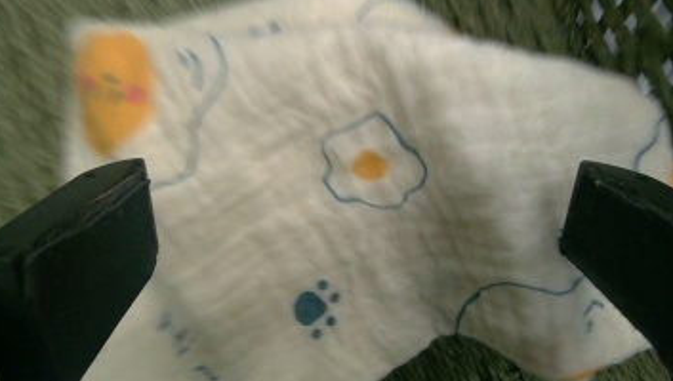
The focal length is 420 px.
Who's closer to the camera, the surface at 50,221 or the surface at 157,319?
the surface at 50,221
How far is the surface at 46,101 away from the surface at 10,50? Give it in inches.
0.9 inches
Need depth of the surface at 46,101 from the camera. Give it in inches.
5.7 inches
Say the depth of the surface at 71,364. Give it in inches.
2.5 inches
